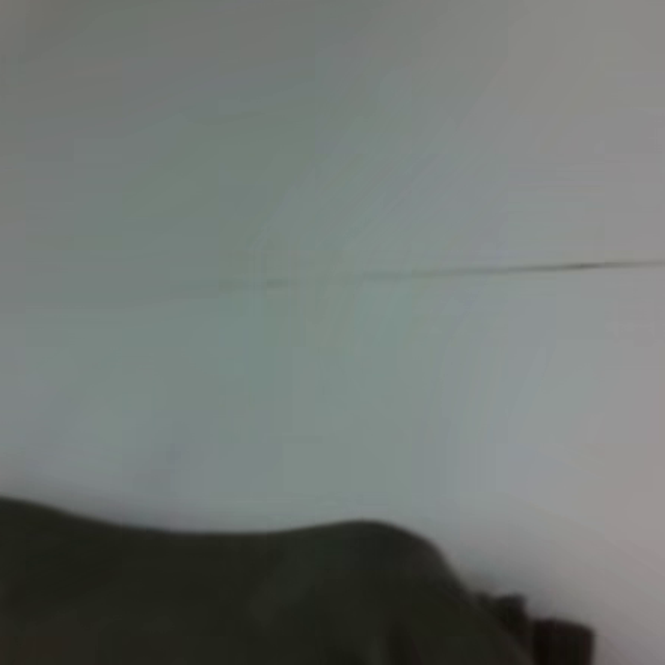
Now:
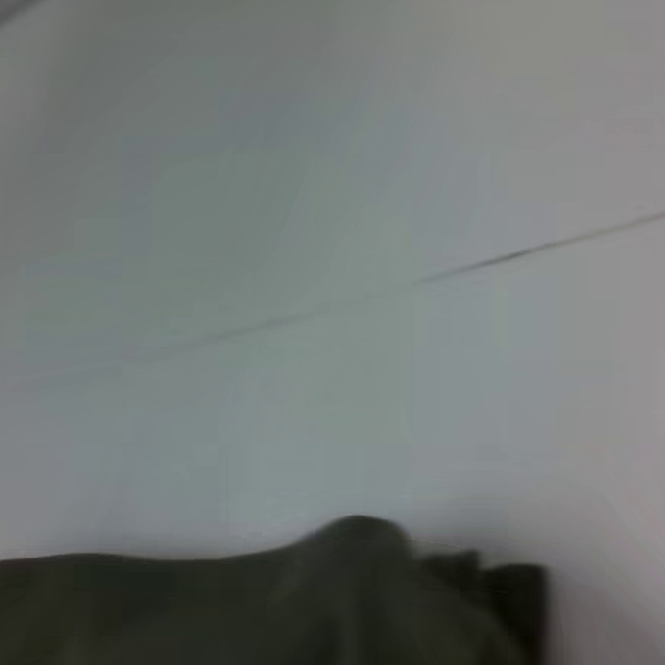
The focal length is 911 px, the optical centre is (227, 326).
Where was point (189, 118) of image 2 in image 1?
[211, 62]
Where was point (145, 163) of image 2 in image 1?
[153, 98]
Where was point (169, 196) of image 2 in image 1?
[177, 138]
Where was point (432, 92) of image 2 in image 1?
[502, 93]
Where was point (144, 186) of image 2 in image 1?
[148, 121]
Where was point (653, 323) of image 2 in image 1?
out of view
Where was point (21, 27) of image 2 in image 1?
out of view
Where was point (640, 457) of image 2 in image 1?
out of view
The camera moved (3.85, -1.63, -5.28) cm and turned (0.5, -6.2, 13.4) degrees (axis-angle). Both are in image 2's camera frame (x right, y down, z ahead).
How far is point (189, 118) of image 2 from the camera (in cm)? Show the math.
Same point in image 1: (211, 62)
Lens distortion: small
Without the rotation = (211, 62) rotated by (-0.5, 6.2, -13.4) degrees = (249, 70)
Shift in x = 249 - 189 = 60 px
Pixels from centre = 249 - 227 = 22 px
Depth = (focal length · move right - pixels from centre · move ahead) / shift = (911 · 3.85 - 22 · (-5.28)) / 60 = (3507.35 - (-116.16)) / 60 = 3623.51 / 60 = 60.4 cm
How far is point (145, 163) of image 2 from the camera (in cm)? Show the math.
Same point in image 1: (153, 98)
Lens distortion: small
Without the rotation = (153, 98) rotated by (-0.5, 6.2, -13.4) degrees = (201, 119)
Shift in x = 201 - 145 = 56 px
Pixels from centre = 201 - 227 = -26 px
Depth = (focal length · move right - pixels from centre · move ahead) / shift = (911 · 3.85 - (-26) · (-5.28)) / 56 = (3507.35 - 137.28) / 56 = 3370.07 / 56 = 60.2 cm
